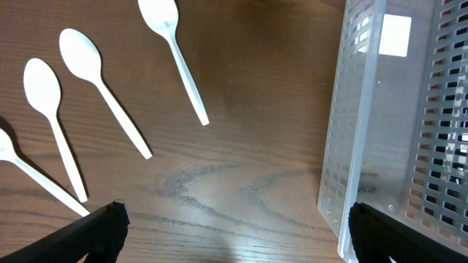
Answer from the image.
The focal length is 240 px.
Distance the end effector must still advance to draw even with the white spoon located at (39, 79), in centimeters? Around 19 cm
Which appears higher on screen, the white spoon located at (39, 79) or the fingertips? The white spoon located at (39, 79)
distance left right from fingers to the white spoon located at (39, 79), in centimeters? Left by 22 cm
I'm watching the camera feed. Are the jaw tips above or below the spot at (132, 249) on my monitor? Above
